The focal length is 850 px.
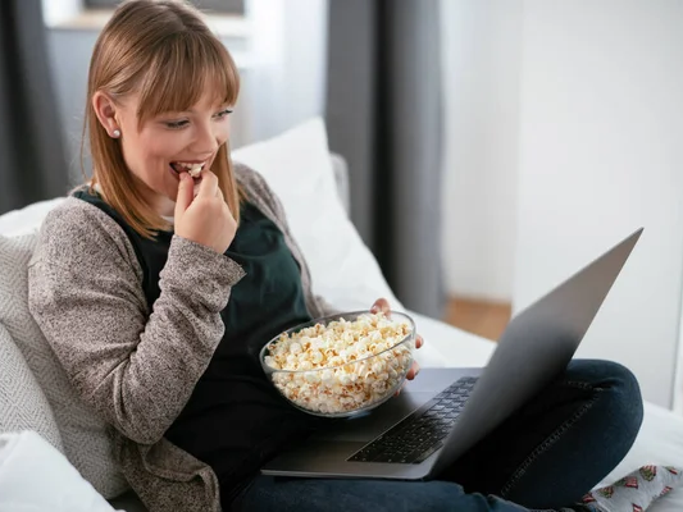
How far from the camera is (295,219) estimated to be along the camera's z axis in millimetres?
1714

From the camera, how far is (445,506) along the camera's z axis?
1.01 meters

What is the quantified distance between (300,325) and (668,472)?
0.59m

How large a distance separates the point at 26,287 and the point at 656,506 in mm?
960

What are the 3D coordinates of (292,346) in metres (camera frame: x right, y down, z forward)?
(-0.07, 0.12, 1.18)

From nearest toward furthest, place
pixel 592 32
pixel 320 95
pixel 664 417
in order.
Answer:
1. pixel 664 417
2. pixel 592 32
3. pixel 320 95

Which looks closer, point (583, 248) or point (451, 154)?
point (583, 248)

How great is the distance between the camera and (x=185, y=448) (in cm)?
122

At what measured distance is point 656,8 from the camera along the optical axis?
1926 millimetres

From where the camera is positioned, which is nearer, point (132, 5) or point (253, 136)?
point (132, 5)

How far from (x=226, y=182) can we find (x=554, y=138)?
3.41 feet

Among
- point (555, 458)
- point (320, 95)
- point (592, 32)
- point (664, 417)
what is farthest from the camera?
point (320, 95)

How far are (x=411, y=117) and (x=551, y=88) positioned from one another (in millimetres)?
490

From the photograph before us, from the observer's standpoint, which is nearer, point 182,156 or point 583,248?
point 182,156

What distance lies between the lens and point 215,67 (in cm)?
125

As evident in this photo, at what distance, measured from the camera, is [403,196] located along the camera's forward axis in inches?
99.6

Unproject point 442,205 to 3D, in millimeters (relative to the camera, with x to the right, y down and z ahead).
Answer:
(333, -167, 2808)

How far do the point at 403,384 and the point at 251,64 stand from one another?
1.54 m

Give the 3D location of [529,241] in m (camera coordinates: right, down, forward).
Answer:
(0.49, -0.04, 2.22)

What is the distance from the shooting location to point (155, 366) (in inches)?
43.5

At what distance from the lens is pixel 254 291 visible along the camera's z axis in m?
1.31

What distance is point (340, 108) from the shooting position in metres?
2.48

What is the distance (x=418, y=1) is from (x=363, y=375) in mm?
1554
